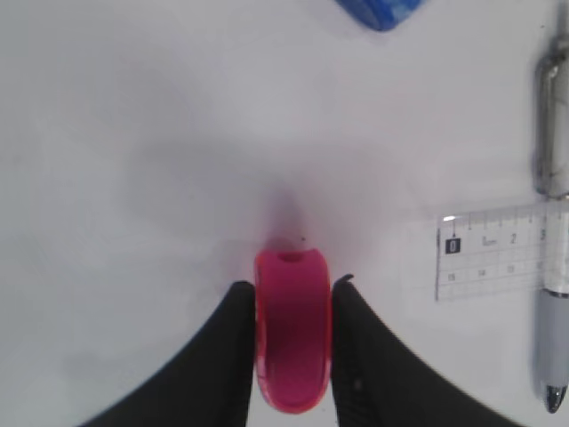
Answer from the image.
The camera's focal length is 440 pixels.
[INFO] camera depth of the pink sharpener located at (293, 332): 10 centimetres
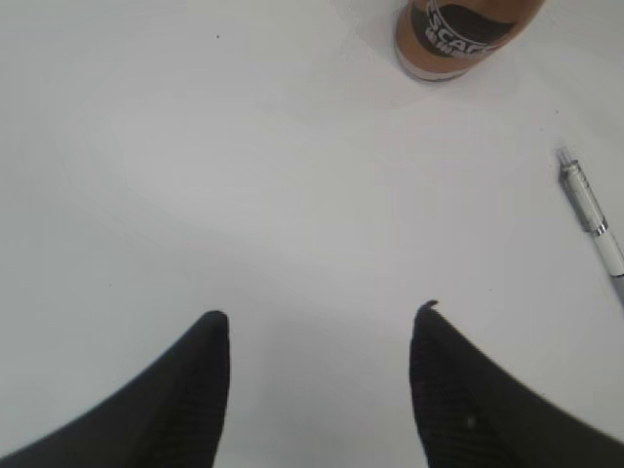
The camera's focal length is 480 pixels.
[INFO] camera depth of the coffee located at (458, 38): 25 centimetres
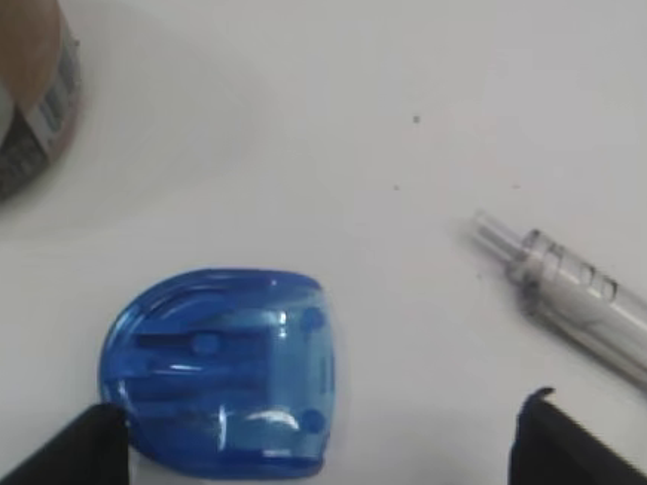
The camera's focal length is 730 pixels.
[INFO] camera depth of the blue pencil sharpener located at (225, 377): 13 centimetres
